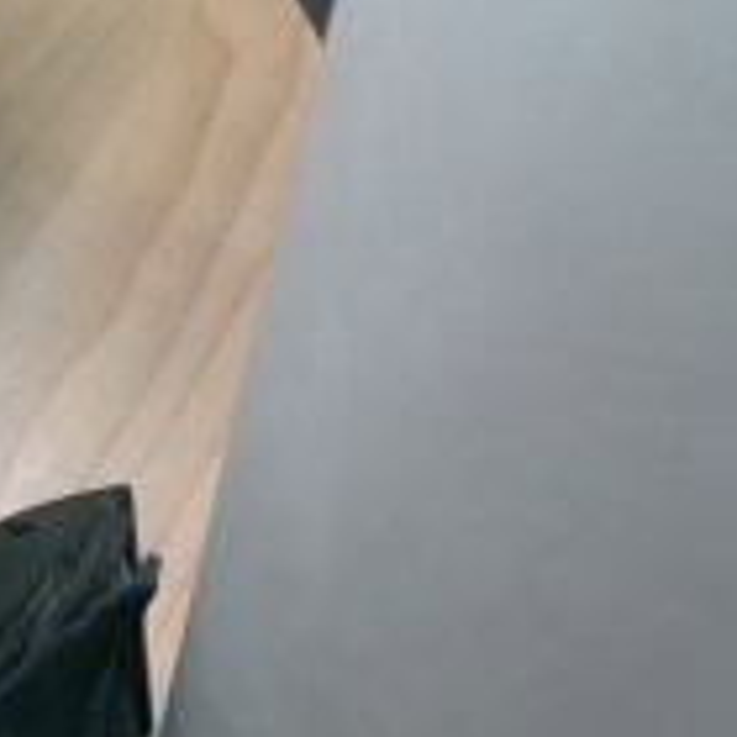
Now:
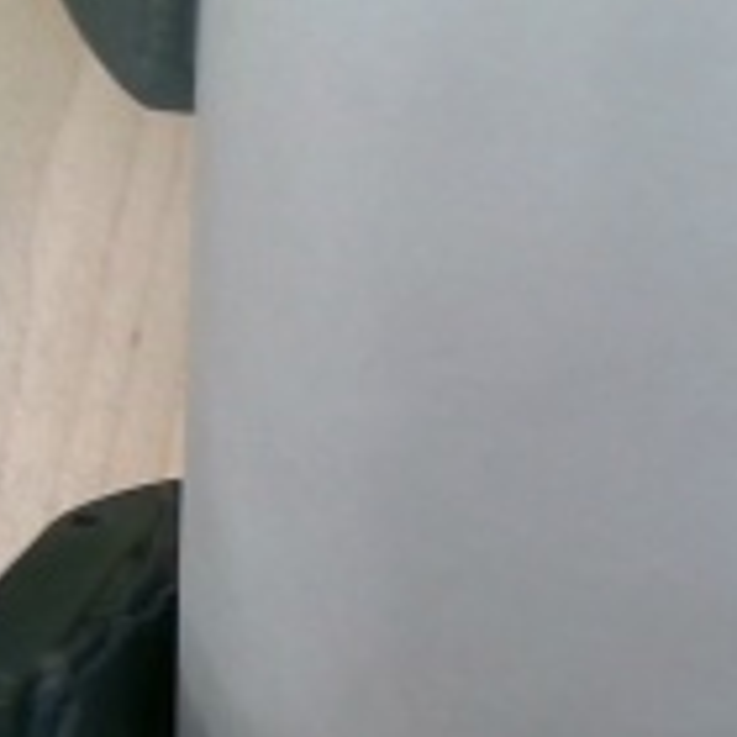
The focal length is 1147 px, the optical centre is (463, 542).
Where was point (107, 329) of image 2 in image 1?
hidden
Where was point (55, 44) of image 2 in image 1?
[97, 294]
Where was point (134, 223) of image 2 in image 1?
[120, 456]
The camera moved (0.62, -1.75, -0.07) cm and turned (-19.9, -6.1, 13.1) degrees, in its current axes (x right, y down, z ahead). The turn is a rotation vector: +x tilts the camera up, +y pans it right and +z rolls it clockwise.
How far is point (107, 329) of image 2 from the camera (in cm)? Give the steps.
In image 1: hidden, so can't triangulate
Depth by eye ≈ 18.3 cm
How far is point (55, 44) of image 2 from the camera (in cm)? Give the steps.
In image 1: (97, 294)
Lens distortion: small
Without the rotation = (97, 294) rotated by (19.9, 6.1, -13.1) degrees = (89, -65)
Disparity in y = -65 − 44 = -109 px
Pixels from centre = -65 − 542 = -607 px
Depth = (focal length × move down − pixels from centre × move ahead) / disparity = (1147 × (-1.75) − (-607) × (-0.07)) / (-109) = (-2007.25 − 42.49) / (-109) = -2049.74 / (-109) = 18.8 cm
